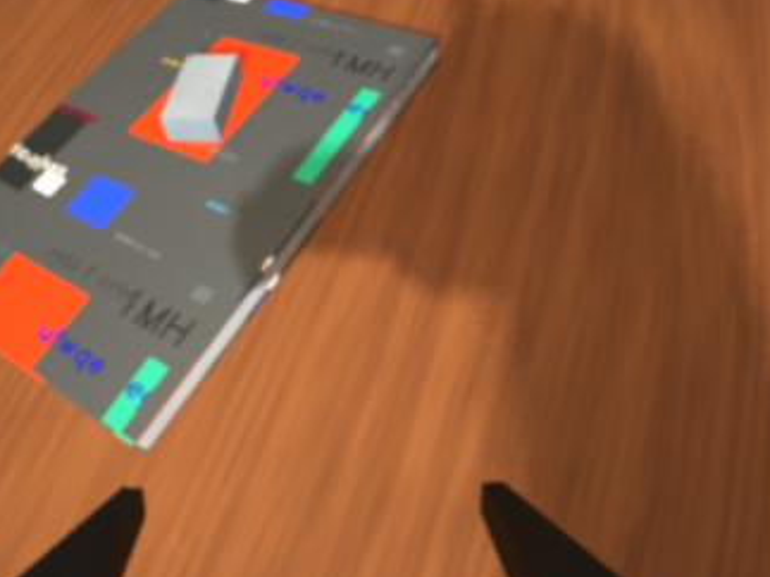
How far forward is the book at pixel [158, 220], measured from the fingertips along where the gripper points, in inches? 6.6 inches
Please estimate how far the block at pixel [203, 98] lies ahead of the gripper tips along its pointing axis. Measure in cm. 19.8 centimetres
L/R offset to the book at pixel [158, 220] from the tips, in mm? left: 67 millimetres
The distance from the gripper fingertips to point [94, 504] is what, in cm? 13.3 centimetres
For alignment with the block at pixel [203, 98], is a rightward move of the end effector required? no
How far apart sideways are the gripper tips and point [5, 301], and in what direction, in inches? left: 5.3 inches
